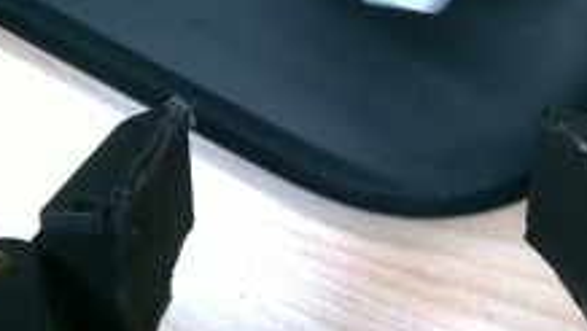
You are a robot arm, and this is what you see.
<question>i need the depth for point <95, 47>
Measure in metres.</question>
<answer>0.217 meters.</answer>
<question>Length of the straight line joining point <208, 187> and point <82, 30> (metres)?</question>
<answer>0.075 meters.</answer>
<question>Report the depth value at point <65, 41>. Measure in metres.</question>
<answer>0.218 meters.</answer>
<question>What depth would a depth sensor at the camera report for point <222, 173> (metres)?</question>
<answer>0.216 meters.</answer>
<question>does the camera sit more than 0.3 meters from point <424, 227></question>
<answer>No.</answer>
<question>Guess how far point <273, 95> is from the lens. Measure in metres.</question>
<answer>0.208 meters.</answer>
